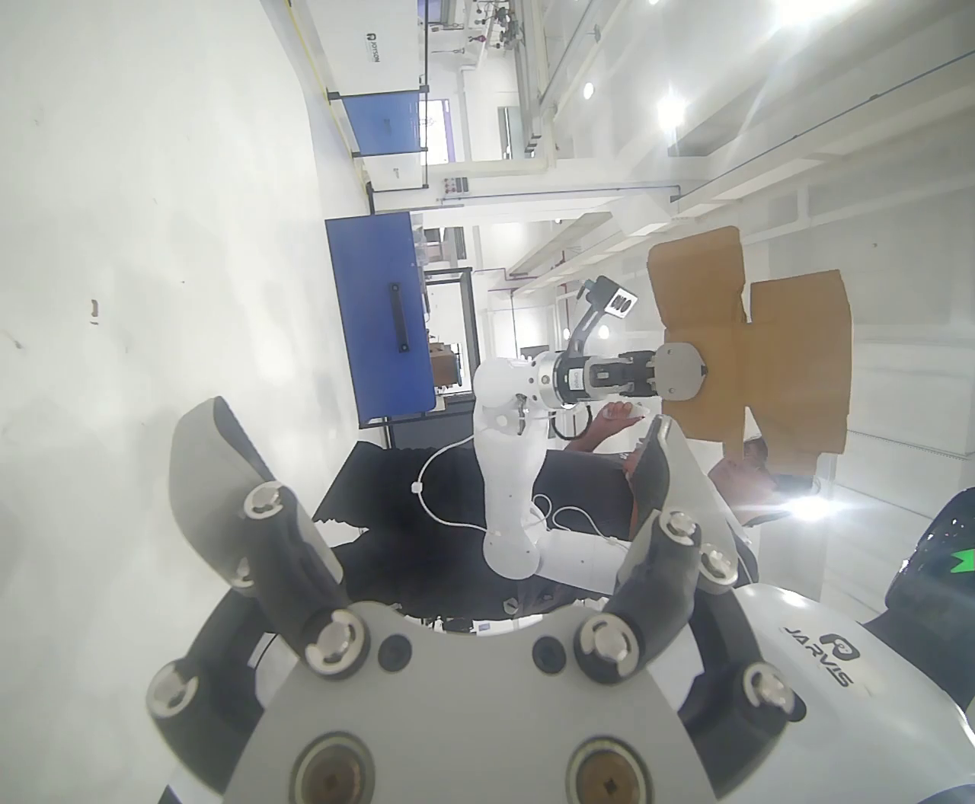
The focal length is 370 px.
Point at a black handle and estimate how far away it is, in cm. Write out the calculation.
Position in the image: (394, 285)
Opposite edges: (393, 283), (404, 352)
Span in pixels = sqrt((404 - 393)**2 + (352 - 283)**2) = 70 px
Actual span ~ 13.6 cm
Distance from the camera = focal length * actual span / span in pixels = 370 * 13.6 / 70 = 71.9 cm
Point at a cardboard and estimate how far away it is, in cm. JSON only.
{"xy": [787, 364], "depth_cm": 30.0}
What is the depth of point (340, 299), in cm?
68.0
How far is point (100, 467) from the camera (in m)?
0.145
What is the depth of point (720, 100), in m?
4.041
